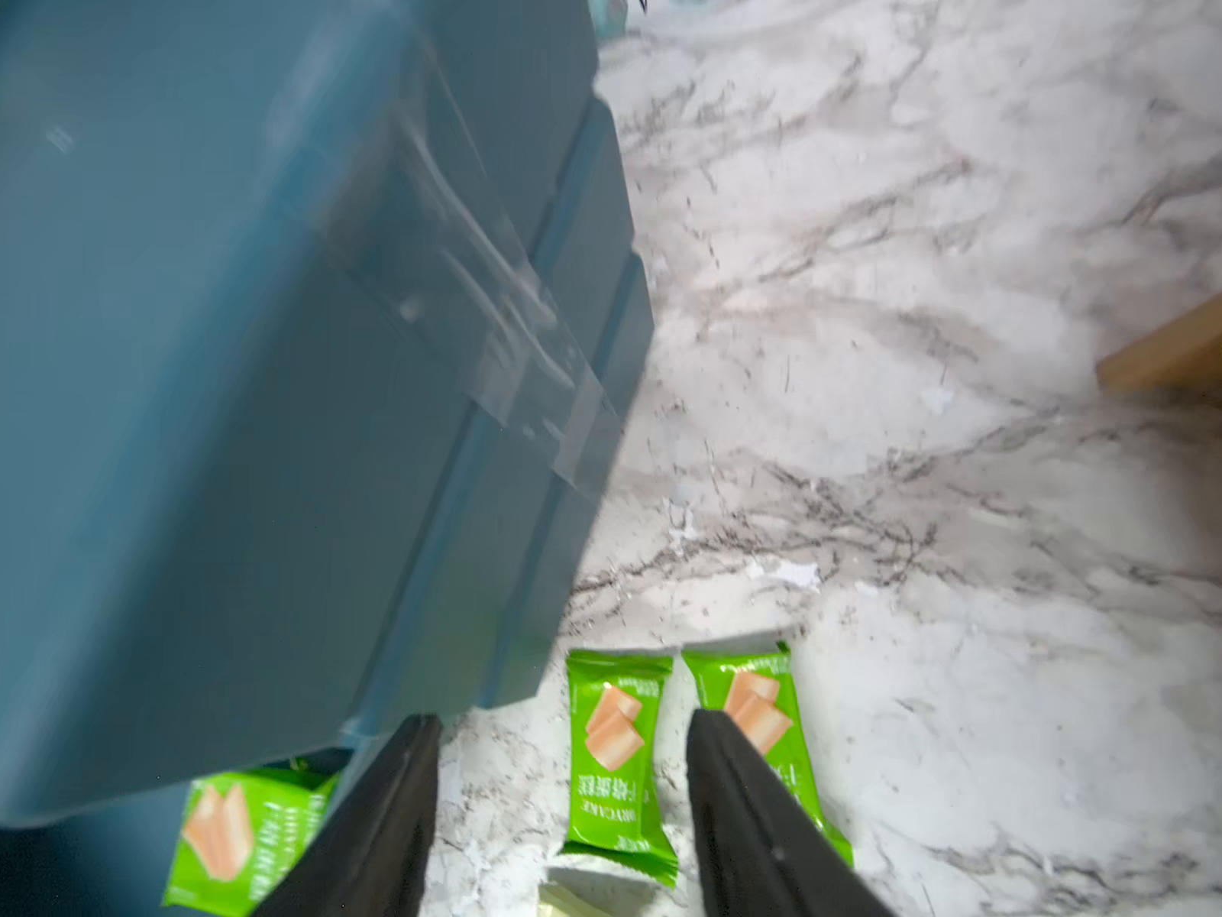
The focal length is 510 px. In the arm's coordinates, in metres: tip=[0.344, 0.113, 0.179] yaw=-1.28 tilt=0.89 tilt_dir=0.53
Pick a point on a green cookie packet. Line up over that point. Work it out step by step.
Green cookie packet: at (615, 685)
Going straight down, the gripper lands at: (650, 712)
Error right in the picture ≈ -0.016 m
Error up in the picture ≈ 0.010 m
Picture right, in the arm's axes = (cos(yaw), sin(yaw)) = (cos(-1.28), sin(-1.28)) = (0.287, -0.958)
Picture up, in the arm's axes = (-sin(yaw), cos(yaw)) = (0.958, 0.287)
Move = error right * picture right + error up * picture up = -0.016 * (0.287, -0.958) + 0.010 * (0.958, 0.287) = (0.005, 0.018) m
Target = tip + move = (0.344, 0.113) + (0.005, 0.018) = (0.349, 0.131) m
Length of the move = sqrt(0.005^2 + 0.018^2) = 0.019 m
Lined up before moving (within 0.02 m)? 0.019 < 0.02, so yes
